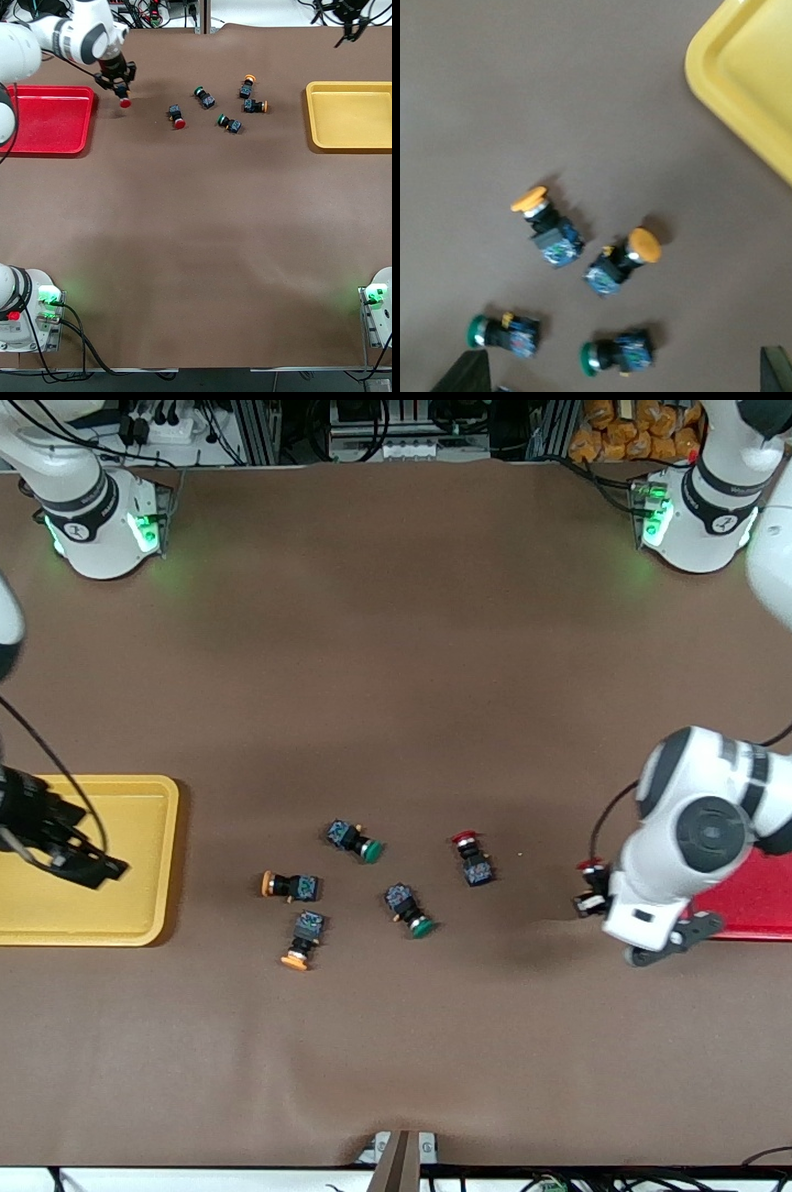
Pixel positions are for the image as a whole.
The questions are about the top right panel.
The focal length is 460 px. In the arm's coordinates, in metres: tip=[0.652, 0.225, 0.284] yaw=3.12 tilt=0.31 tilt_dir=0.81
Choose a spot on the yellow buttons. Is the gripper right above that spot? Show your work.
Yellow buttons: pixel (544, 222)
Going straight down, the gripper lands at: (705, 150)
Error right in the image: about -0.155 m
Error up in the image: about -0.074 m
Image right, in the arm's axes = (cos(yaw), sin(yaw)) = (cos(3.12), sin(3.12)) = (-1.000, 0.022)
Image up, in the arm's axes = (-sin(yaw), cos(yaw)) = (-0.022, -1.000)
Move = error right * image right + error up * image up = -0.155 * (-1.000, 0.022) + (-0.074) * (-0.022, -1.000) = (0.157, 0.071) m
Goal = tip + move = (0.652, 0.225) + (0.157, 0.071) = (0.809, 0.296) m
Distance to move = sqrt(0.157^2 + 0.071^2) = 0.172 m
Lined up (within 0.02 m)? 0.172 >= 0.02, so no
